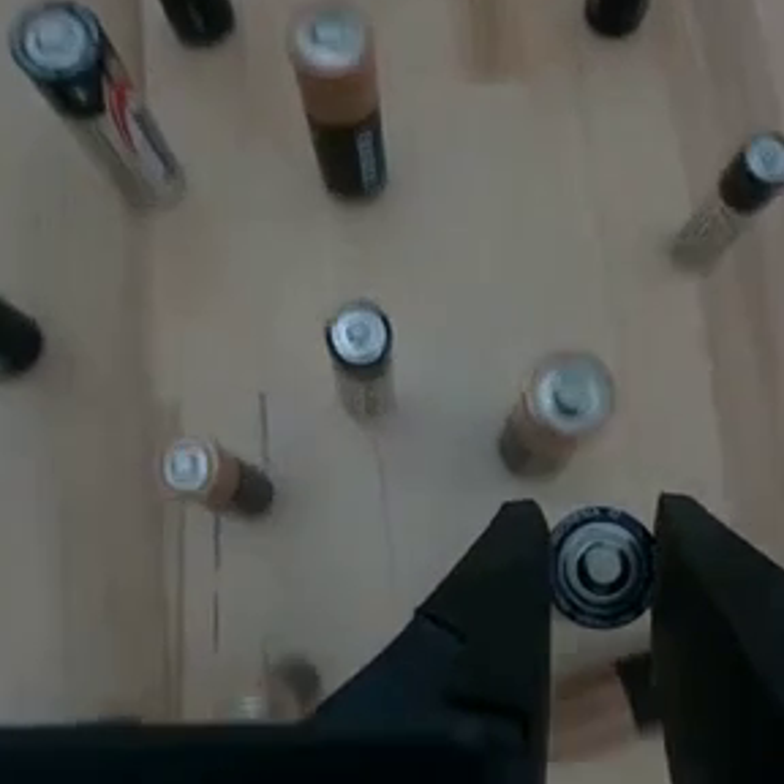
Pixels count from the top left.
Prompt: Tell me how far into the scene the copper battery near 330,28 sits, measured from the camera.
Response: Around 13.9cm.

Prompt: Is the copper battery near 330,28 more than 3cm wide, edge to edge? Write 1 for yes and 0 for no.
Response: 0

